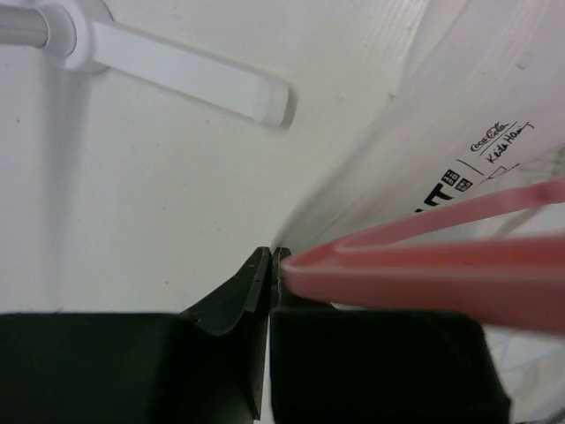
pixel (228,96) depth (from camera) ... 23.7cm
pixel (125,42) depth estimate ... 24.8cm
pixel (153,231) camera depth ... 34.0cm
pixel (216,302) depth from viewpoint ... 8.6cm
pixel (338,23) observed depth ... 21.2cm
pixel (502,102) / pixel (153,231) distance ... 30.3cm
shallower of pixel (140,253) and pixel (502,102) ... pixel (502,102)
